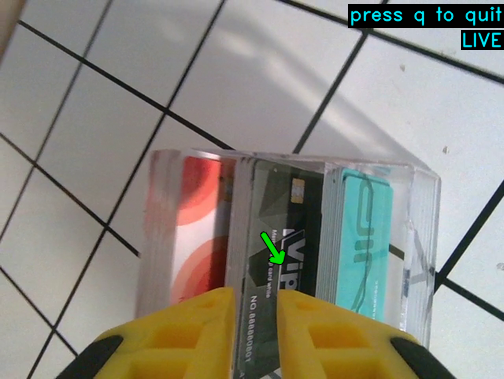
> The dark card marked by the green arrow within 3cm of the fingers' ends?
no
